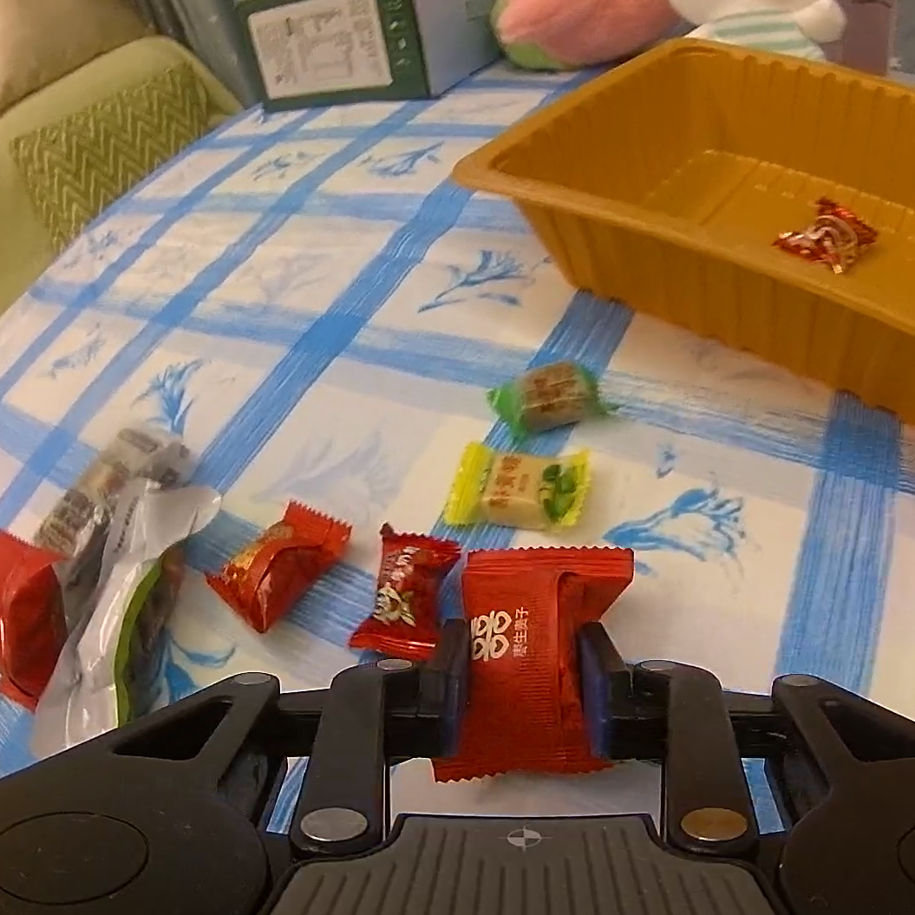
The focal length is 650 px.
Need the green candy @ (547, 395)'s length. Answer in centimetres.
approx. 3.9 centimetres

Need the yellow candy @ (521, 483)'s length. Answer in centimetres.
approx. 4.5 centimetres

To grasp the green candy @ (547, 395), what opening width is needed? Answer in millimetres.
approx. 24 millimetres

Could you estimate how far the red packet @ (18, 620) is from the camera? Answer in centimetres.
approx. 17.0 centimetres

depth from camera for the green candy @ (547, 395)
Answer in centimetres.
approx. 22.4 centimetres

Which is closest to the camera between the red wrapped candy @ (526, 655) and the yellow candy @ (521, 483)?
the red wrapped candy

